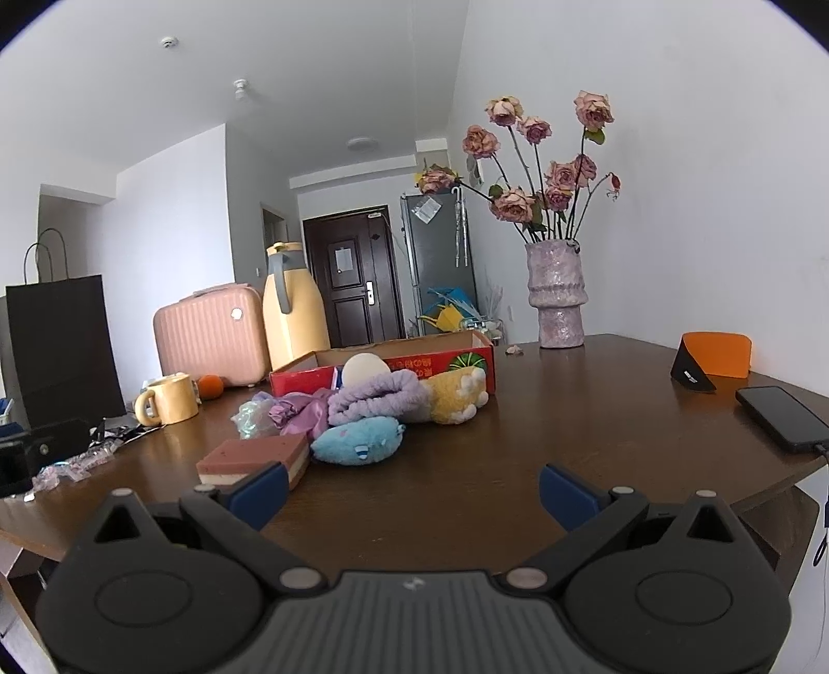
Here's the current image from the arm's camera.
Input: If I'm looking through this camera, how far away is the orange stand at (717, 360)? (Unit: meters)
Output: 0.431 meters.
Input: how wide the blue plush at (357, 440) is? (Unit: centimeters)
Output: 4.2 centimeters.
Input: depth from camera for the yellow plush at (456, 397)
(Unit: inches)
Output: 16.8 inches.
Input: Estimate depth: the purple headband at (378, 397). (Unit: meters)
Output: 0.393 meters.
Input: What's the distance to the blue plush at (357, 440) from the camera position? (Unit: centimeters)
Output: 34.2 centimeters.
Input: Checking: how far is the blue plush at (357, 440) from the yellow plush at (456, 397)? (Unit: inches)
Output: 5.2 inches.
